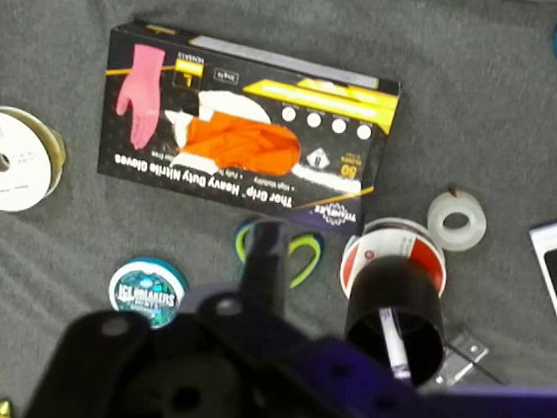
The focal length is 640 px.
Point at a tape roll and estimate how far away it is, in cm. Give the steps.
Position in the image: (455, 201)
Edges: (441, 195), (472, 247)
Span in pixels = sqrt((472 - 441)**2 + (247 - 195)**2) = 61 px
Actual span ~ 5.8 cm
Distance from the camera = focal length * actual span / span in pixels = 640 * 5.8 / 61 = 60.9 cm
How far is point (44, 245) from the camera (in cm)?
66.9
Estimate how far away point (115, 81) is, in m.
0.539
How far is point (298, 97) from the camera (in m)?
0.526
